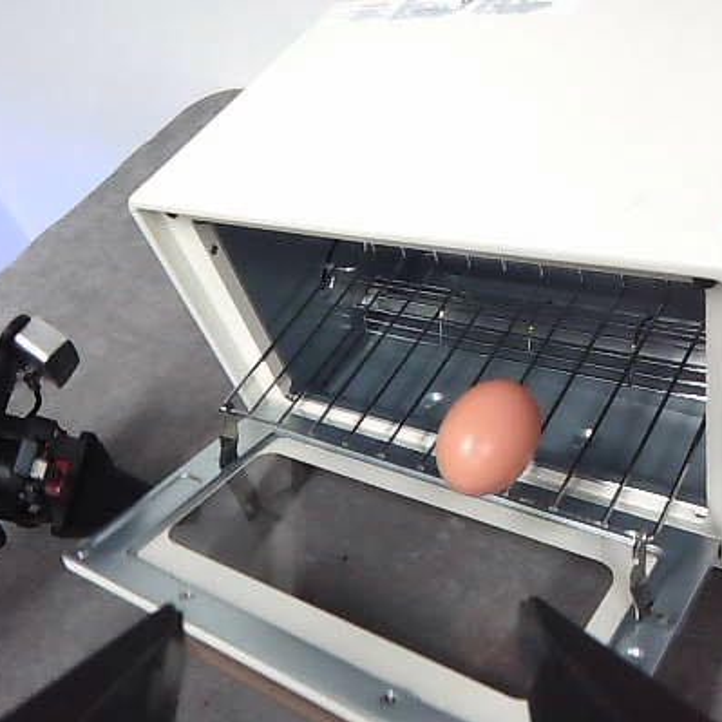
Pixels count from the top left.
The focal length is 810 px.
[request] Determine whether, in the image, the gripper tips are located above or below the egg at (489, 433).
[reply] Below
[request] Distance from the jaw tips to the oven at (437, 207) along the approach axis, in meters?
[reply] 0.241 metres
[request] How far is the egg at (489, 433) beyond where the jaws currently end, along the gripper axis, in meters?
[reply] 0.236 metres
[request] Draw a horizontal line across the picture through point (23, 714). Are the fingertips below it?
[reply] No
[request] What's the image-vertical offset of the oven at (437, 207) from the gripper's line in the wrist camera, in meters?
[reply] 0.037 metres up
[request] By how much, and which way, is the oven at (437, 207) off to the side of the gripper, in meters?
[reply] 0.036 metres to the right
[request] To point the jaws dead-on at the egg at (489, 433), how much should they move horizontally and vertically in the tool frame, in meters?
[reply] 0.062 metres to the right; 0.061 metres down
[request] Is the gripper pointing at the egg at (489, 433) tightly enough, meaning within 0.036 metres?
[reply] No
